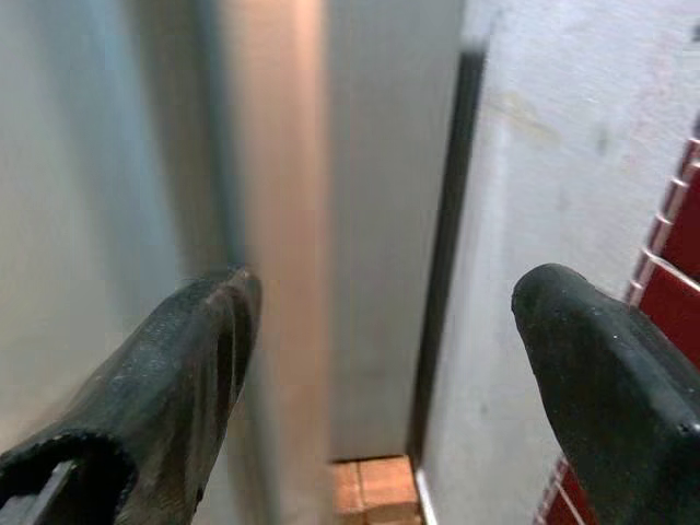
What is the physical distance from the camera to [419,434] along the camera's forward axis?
2.799 feet

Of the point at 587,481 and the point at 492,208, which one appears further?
the point at 492,208

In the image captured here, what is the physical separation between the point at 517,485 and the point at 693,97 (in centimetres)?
39.8

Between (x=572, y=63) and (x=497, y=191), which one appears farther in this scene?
(x=497, y=191)

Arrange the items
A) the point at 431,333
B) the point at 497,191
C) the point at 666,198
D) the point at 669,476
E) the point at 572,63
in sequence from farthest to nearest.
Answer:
1. the point at 431,333
2. the point at 497,191
3. the point at 572,63
4. the point at 666,198
5. the point at 669,476

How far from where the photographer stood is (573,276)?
9.0 centimetres

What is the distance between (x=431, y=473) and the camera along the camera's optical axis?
0.814 meters

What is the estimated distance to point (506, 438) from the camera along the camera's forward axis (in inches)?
19.37

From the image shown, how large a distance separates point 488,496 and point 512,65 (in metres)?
0.510

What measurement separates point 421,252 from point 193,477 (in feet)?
1.827

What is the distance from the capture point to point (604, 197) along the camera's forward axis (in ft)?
1.035

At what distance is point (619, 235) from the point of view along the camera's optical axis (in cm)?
30.0

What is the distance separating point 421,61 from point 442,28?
0.123 ft

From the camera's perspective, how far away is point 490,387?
53.7 cm

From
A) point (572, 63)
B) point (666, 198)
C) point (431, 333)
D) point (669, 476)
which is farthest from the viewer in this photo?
point (431, 333)

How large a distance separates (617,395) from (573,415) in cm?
1.4

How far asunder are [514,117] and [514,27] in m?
0.087

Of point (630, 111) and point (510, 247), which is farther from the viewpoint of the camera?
point (510, 247)

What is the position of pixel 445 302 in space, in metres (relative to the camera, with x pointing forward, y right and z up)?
(0.685, 0.149, -0.069)

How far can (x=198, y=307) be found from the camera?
0.246 ft

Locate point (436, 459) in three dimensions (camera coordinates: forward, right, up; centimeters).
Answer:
(77.9, 15.4, -35.7)

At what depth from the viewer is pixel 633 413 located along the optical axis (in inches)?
2.49

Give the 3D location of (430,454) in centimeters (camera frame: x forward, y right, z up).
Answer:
(81.6, 14.9, -36.4)
